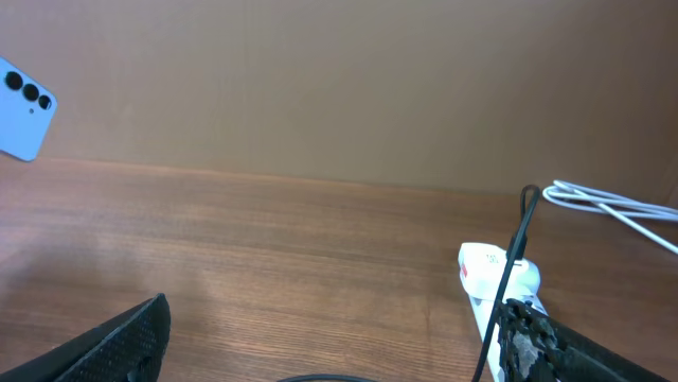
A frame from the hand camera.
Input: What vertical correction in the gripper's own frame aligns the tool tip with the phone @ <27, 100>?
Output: up by 2.0 centimetres
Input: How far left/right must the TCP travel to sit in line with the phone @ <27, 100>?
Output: left by 26.5 centimetres
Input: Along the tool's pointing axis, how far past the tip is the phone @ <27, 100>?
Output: about 22.2 centimetres
